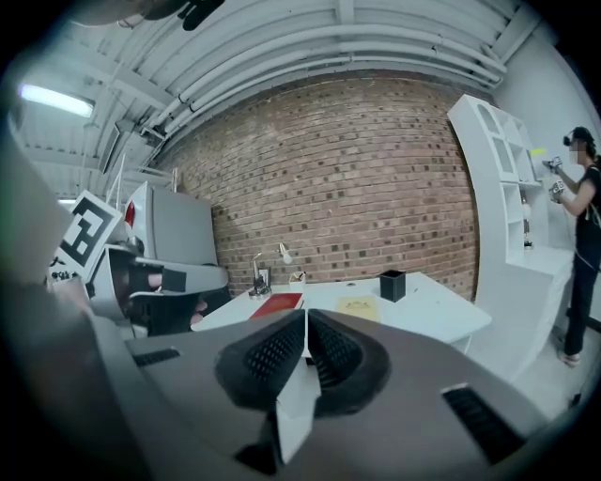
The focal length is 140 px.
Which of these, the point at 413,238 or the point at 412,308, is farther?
the point at 413,238

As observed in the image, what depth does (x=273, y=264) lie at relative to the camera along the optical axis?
1.020 metres

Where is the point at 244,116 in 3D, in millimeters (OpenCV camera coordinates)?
(-567, -1141, 1010)

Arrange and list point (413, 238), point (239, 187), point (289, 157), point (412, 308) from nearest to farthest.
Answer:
point (412, 308) < point (413, 238) < point (289, 157) < point (239, 187)

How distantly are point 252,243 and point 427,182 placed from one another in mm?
1349

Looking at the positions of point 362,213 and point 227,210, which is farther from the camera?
point 227,210

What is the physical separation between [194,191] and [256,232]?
2.835 ft

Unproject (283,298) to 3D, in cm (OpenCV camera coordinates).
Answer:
(-11.1, 28.8, 65.6)

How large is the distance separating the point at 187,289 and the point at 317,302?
0.656 metres

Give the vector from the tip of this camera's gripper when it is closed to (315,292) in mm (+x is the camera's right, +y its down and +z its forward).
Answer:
(61, 260, 691)

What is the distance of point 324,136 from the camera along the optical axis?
2.909 feet

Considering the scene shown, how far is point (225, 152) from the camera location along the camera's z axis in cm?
106.5

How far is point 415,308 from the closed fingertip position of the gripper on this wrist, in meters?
0.593

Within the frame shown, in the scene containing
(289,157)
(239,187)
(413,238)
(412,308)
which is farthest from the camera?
(239,187)

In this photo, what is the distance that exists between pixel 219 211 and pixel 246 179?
370mm

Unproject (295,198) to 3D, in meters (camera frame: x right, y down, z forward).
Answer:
(-0.073, -0.279, 0.958)

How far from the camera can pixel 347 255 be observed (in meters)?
0.907

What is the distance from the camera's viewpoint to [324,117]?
874 millimetres

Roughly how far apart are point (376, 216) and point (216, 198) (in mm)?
1282

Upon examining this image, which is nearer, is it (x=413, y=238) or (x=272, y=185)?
(x=413, y=238)

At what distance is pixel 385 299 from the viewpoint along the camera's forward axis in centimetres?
57.2

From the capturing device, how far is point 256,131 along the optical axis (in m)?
0.992

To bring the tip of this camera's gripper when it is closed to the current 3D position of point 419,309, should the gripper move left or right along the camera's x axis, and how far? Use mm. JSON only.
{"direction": "right", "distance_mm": 446}

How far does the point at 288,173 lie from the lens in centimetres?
95.7

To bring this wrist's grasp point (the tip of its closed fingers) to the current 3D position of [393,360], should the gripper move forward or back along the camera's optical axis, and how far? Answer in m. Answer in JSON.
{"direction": "back", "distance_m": 0.067}

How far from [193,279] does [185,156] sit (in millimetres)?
1935

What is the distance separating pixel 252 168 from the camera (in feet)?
3.334
